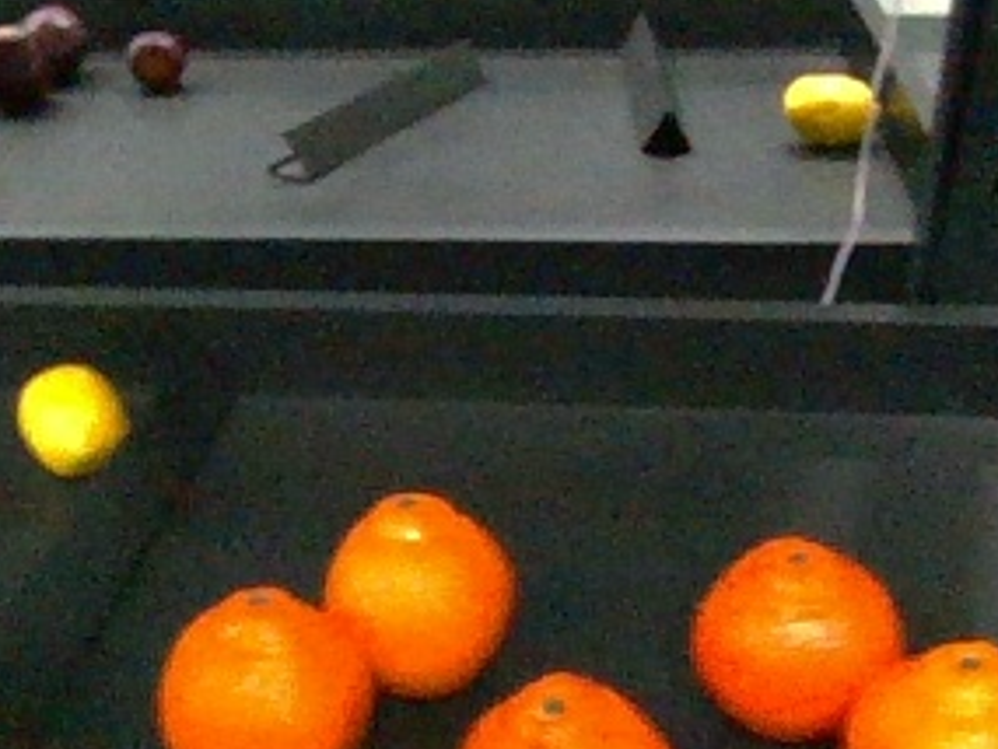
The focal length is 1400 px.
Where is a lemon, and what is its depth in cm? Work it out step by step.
Position in the image: (71, 414)
Edges: (29, 379), (111, 461)
Size in pixels = √((111 - 29)² + (461 - 379)²) = 116 px
Actual size ≈ 7.6 cm
Depth = focal length × actual size / size in pixels = 1400 × 7.6 / 116 = 91.7 cm
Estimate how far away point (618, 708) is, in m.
0.590
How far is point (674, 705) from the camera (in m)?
0.692
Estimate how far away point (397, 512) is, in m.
0.695
